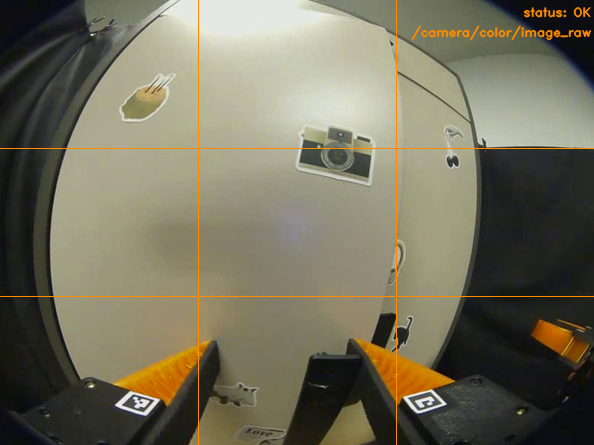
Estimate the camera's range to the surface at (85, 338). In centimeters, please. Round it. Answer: approximately 9 cm
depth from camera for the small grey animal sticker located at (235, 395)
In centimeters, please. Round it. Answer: approximately 12 cm
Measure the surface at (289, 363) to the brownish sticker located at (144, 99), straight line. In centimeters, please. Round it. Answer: approximately 20 cm
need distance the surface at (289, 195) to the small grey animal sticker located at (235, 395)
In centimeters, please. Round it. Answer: approximately 15 cm
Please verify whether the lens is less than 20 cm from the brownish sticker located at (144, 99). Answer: yep
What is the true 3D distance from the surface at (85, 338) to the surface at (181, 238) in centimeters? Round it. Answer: approximately 11 cm
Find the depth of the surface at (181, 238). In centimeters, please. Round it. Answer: approximately 11 cm
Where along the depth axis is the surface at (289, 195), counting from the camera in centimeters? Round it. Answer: approximately 13 cm
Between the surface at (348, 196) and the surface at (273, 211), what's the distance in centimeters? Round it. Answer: approximately 4 cm
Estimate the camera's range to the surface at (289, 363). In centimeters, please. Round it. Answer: approximately 13 cm
